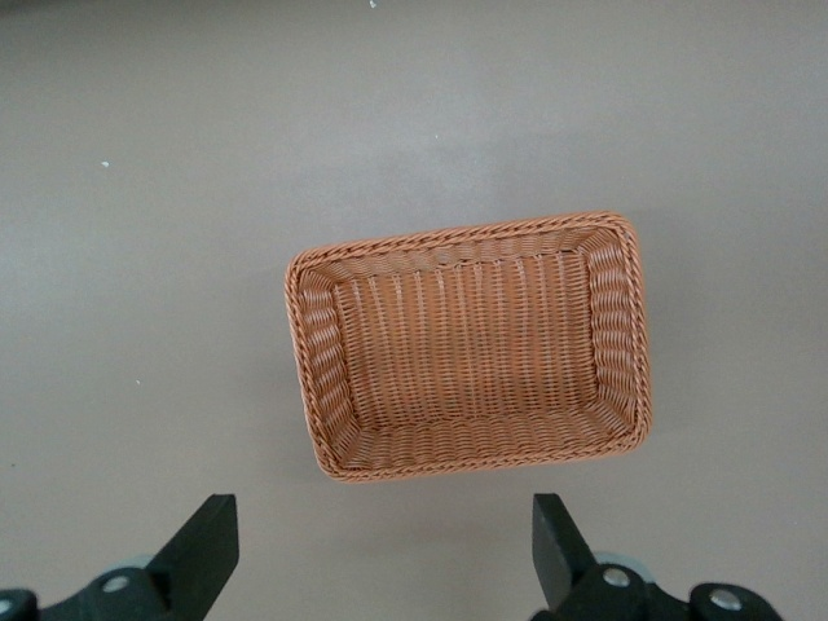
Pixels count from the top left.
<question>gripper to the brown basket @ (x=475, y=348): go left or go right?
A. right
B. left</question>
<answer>A</answer>
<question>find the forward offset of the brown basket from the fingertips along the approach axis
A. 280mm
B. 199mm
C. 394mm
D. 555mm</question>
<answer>C</answer>
